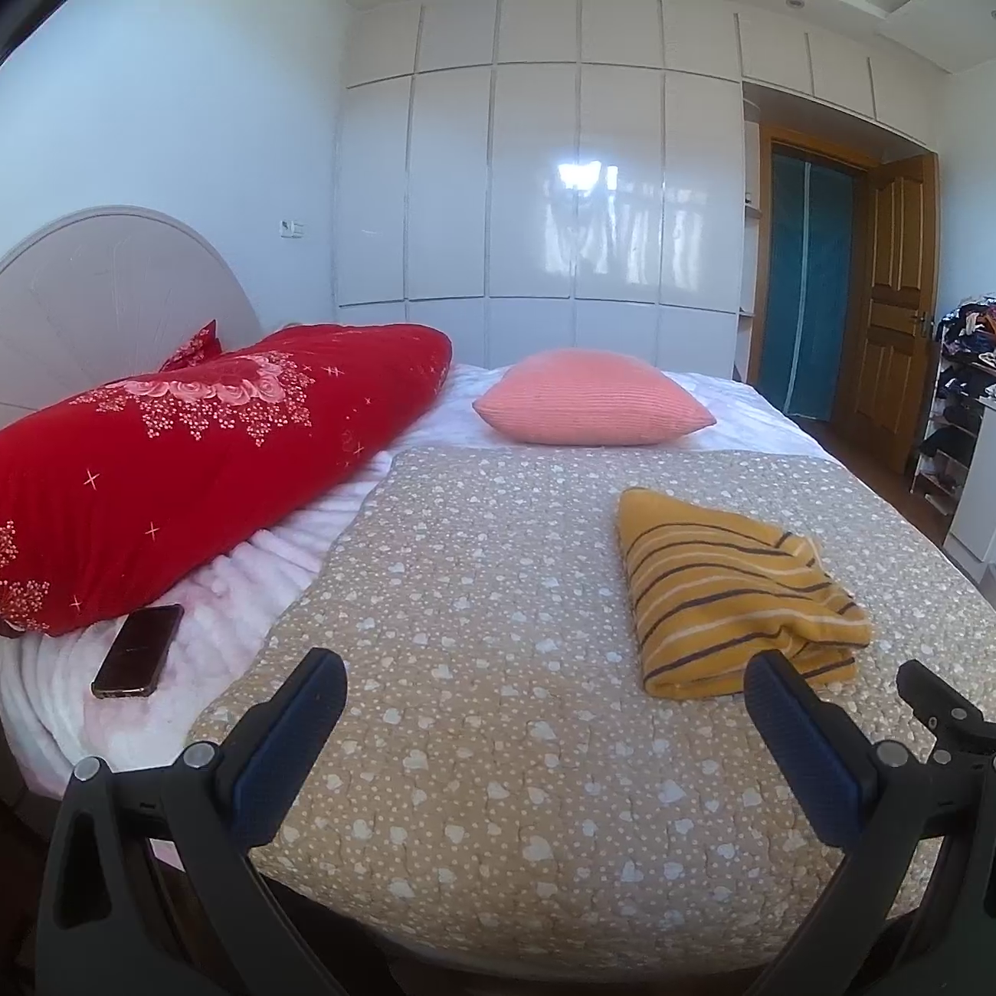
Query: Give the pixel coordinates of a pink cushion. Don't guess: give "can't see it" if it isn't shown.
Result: <591, 399>
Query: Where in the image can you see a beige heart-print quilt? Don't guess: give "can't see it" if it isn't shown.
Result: <476, 614>
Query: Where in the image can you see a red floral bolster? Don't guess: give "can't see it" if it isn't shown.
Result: <169, 476>
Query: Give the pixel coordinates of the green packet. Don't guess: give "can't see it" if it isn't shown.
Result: can't see it
